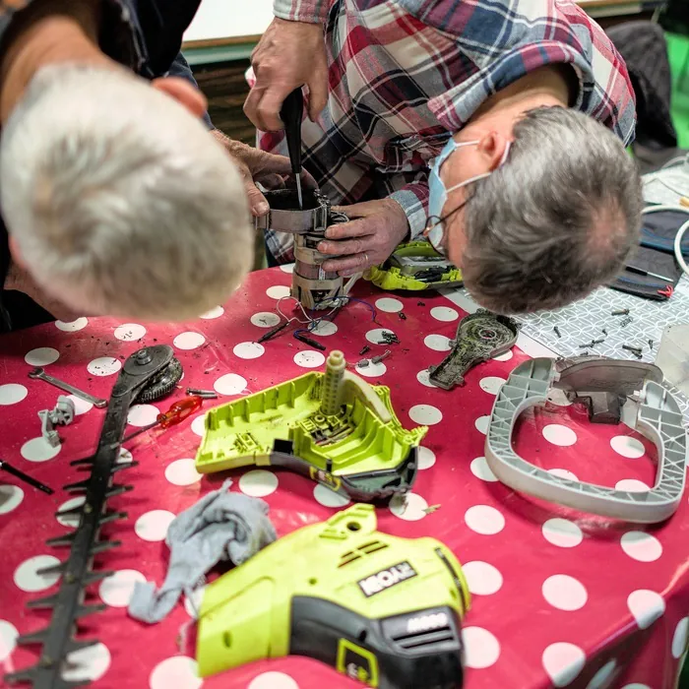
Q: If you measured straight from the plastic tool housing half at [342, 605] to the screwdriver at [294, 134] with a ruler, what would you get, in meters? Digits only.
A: 0.629
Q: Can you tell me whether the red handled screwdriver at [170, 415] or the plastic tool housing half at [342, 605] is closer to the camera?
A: plastic tool housing half
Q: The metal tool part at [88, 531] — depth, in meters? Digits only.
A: 1.038
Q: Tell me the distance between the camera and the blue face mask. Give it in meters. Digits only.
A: 1.153
